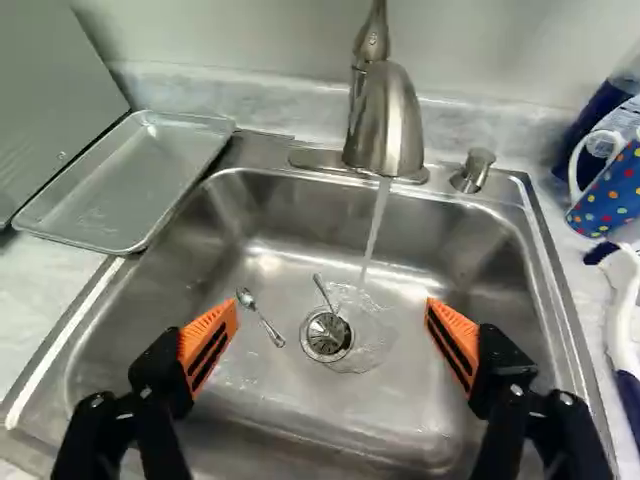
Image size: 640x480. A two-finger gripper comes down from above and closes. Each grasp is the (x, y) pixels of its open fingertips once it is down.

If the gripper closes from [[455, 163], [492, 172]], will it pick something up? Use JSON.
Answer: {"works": true}

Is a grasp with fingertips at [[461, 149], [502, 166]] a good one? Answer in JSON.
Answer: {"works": false, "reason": "misses"}

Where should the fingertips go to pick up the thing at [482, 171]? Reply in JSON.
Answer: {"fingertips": [[459, 158], [491, 188]]}

